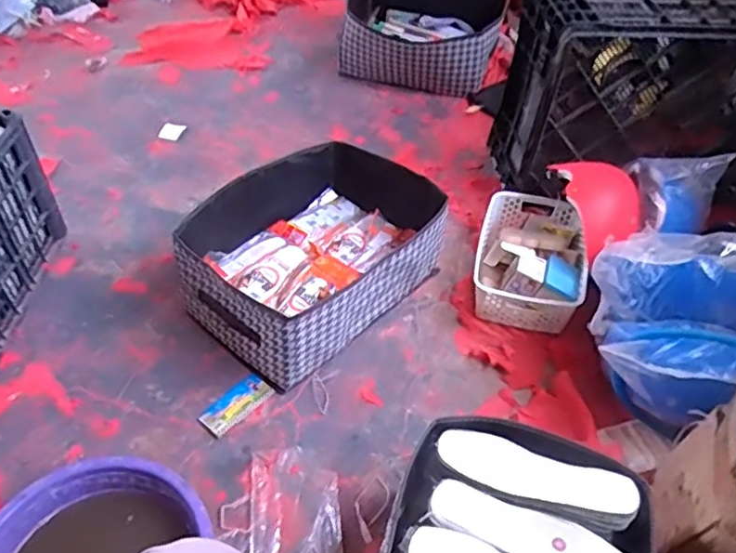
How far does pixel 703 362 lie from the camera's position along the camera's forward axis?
0.871 m

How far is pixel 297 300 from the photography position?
1.055 m

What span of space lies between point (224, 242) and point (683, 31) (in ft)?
3.028

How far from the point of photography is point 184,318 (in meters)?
1.108

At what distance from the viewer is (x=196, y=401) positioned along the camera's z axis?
99.7 cm

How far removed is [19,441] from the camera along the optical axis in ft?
3.042

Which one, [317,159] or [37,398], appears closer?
[37,398]

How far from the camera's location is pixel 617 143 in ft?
4.187

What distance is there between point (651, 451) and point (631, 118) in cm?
65.6

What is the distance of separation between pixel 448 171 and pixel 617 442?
0.765 metres

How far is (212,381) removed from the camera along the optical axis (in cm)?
102.2

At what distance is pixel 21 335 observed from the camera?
3.550 feet

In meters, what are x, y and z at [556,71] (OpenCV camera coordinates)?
(0.343, -0.374, 1.149)

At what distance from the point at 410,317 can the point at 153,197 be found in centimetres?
63.3

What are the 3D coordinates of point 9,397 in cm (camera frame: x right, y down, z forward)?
(-60.3, 20.3, 98.6)

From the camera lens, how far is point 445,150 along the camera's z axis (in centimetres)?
153.6

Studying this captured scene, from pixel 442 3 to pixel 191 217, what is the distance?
136.2 cm

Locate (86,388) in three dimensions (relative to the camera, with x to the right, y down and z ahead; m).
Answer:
(-0.481, 0.192, 1.010)

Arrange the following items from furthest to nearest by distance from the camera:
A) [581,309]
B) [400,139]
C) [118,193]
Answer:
1. [400,139]
2. [118,193]
3. [581,309]

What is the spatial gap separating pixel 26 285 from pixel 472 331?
0.856 m

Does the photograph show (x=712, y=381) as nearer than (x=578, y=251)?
Yes

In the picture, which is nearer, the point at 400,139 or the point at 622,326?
the point at 622,326

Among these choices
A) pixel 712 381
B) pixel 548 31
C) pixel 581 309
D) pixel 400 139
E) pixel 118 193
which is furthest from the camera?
pixel 400 139
